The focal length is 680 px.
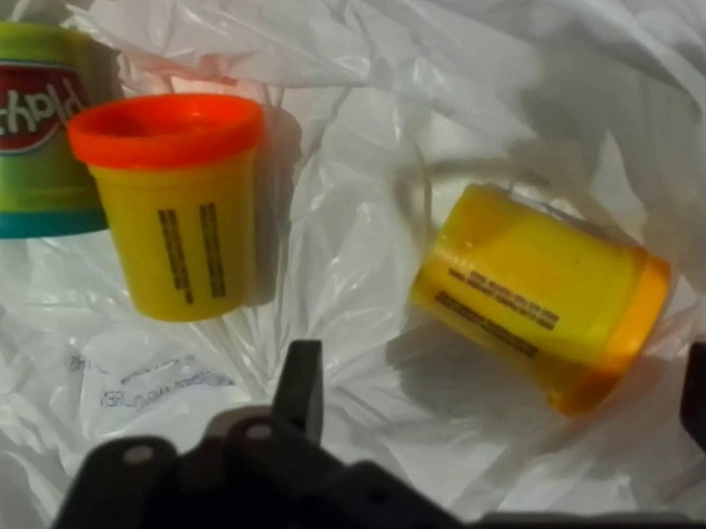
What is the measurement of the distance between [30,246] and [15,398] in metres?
0.06

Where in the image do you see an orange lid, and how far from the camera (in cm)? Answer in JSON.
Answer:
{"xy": [638, 325], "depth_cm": 16.5}

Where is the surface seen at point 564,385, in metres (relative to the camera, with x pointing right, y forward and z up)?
(0.055, 0.173, -0.031)

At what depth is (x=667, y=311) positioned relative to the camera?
0.19 metres

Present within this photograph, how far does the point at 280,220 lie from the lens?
8.45 inches

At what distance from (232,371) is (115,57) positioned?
0.11 meters

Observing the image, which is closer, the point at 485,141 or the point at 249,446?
the point at 249,446

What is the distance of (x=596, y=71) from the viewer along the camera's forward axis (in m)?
0.18

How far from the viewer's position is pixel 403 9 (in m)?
0.17

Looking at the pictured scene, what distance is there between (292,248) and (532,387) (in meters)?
0.09

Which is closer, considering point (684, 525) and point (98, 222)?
point (684, 525)

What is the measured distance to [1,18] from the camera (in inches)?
7.45

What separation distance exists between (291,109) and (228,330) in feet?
0.25

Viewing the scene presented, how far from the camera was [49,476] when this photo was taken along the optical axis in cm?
25.9

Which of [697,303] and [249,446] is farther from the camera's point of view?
[697,303]

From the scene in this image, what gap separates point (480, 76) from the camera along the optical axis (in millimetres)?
179

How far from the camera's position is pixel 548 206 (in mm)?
194

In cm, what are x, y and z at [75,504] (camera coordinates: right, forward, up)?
(-3.9, 9.7, -3.4)

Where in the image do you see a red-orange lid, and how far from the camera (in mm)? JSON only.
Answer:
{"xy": [168, 150], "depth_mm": 170}

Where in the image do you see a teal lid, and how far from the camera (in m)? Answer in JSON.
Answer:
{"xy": [16, 223], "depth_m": 0.185}
